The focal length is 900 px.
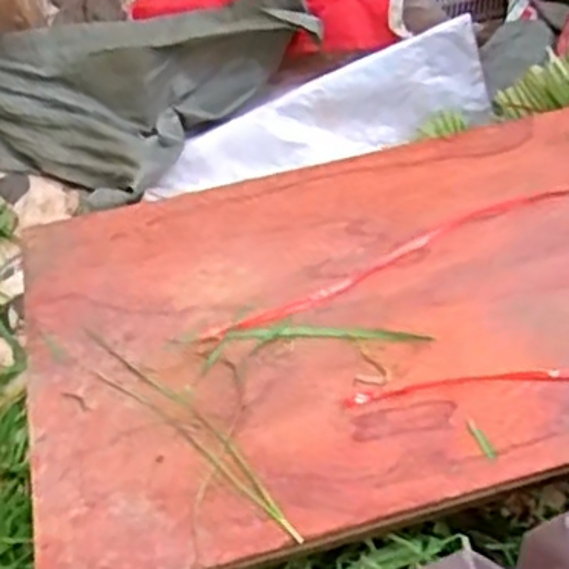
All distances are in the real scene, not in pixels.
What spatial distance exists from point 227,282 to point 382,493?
245 mm

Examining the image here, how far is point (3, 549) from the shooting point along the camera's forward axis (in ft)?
3.27

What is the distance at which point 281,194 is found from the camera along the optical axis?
34.05 inches

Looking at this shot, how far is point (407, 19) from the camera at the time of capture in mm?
1452

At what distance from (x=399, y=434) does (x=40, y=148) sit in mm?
1002

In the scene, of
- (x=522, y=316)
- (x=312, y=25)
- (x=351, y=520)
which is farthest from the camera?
(x=312, y=25)

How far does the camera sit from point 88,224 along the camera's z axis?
0.87m

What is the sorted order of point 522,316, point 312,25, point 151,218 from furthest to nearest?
point 312,25
point 151,218
point 522,316

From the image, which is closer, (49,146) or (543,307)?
(543,307)

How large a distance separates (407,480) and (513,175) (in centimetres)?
34.3

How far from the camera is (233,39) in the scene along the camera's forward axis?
1.45 m

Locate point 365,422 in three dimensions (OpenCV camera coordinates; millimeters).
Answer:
(60, 102, 668)

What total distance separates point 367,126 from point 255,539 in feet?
3.03

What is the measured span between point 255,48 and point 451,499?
1006 millimetres

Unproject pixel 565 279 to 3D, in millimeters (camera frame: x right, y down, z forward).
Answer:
(235, -4, 742)

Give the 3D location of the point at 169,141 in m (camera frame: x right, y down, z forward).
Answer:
(-0.179, -0.223, 1.419)

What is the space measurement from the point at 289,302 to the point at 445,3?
3.353 feet

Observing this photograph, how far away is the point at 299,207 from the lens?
851mm

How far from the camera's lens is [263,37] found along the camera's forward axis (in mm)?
1439

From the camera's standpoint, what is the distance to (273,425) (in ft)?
2.22

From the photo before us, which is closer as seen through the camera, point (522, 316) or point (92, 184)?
point (522, 316)

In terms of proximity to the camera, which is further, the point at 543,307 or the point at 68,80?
the point at 68,80

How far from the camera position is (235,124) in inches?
54.50
